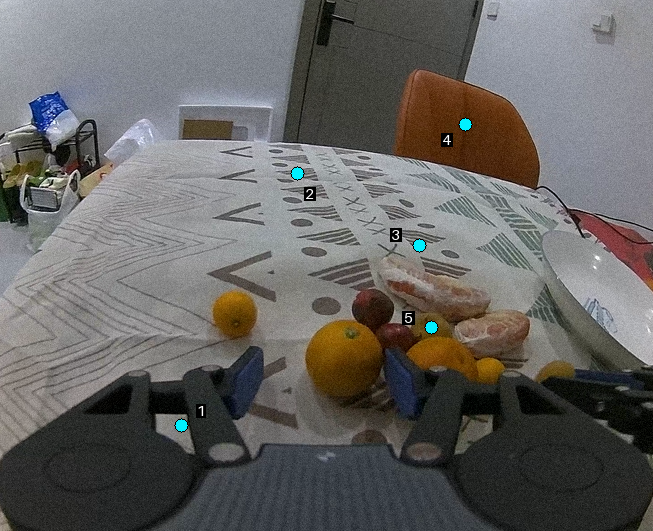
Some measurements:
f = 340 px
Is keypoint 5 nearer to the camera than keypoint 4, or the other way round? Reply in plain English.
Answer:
Looks like keypoint 5.
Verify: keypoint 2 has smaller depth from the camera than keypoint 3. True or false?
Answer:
false
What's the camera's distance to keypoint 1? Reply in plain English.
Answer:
It's about 12.9 cm away.
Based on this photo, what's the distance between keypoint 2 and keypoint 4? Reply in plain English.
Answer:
Roughly 60.3 cm.
